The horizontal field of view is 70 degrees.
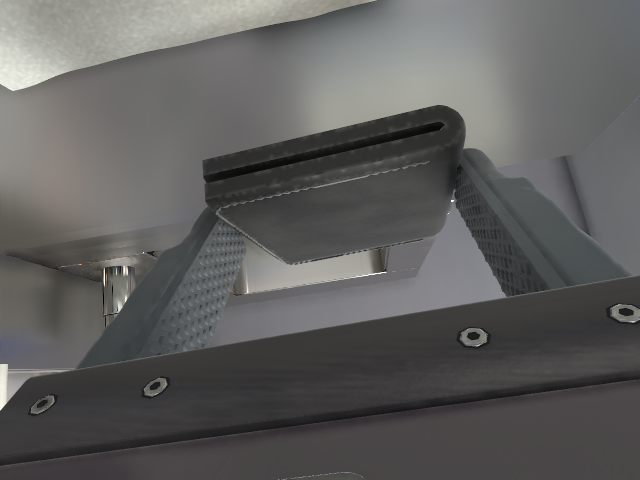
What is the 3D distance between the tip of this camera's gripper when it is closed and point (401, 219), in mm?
31

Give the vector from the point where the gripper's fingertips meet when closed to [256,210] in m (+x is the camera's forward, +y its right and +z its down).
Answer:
(-0.022, -0.032, 0.004)

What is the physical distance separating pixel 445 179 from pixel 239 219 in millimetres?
76

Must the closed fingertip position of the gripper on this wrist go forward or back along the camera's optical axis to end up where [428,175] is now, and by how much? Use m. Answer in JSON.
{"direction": "back", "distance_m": 0.029}

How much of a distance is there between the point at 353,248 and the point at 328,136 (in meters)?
0.099

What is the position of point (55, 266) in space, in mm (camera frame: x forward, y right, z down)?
(546, -315, 32)

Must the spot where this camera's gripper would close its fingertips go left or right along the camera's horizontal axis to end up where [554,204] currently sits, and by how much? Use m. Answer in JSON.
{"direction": "right", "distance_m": 0.051}

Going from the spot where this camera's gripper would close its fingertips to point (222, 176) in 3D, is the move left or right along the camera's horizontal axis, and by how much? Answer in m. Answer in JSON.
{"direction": "left", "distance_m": 0.042}

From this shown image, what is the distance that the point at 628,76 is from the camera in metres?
0.274

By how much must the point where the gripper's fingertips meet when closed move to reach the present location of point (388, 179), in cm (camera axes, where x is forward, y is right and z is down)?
(-3.1, 1.4, -0.6)

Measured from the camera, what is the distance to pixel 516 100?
282 millimetres

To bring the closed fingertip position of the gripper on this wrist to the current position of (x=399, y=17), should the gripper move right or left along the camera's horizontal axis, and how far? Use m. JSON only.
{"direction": "right", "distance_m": 0.026}

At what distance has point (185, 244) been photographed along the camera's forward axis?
153 mm

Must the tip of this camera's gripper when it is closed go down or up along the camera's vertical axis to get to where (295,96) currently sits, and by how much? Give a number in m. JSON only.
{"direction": "up", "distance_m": 0.062}

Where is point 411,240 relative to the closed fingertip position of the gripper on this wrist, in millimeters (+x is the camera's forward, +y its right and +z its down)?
(57, 39, 15)

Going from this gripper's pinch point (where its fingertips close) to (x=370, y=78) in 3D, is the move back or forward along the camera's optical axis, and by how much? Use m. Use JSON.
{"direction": "forward", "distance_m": 0.054}

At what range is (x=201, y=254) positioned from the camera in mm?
149

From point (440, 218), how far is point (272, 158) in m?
0.094

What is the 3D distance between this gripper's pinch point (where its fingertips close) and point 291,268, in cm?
73.1

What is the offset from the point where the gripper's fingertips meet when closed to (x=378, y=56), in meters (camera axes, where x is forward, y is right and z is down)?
(0.038, 0.019, -0.075)
